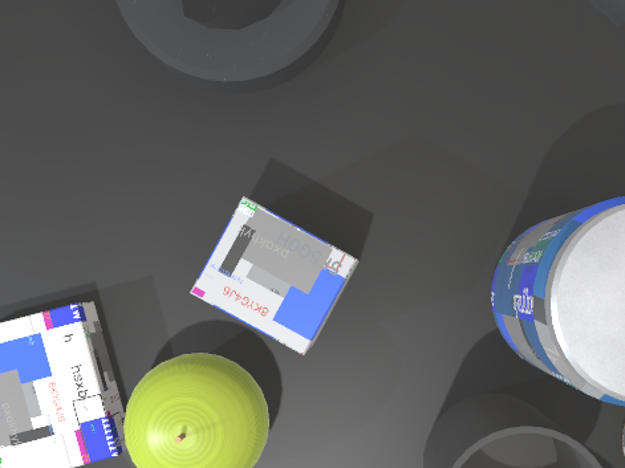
**Question:** So how far away from us is the box located at [37, 394] in this picture?
**Answer:** 0.435 m

**Question:** camera to the spot at pixel [500, 199] distance pls
**Answer:** 0.451 m

**Question:** Please tell me the depth of the spot at pixel [59, 381] as seen from the camera.
**Answer:** 0.434 m

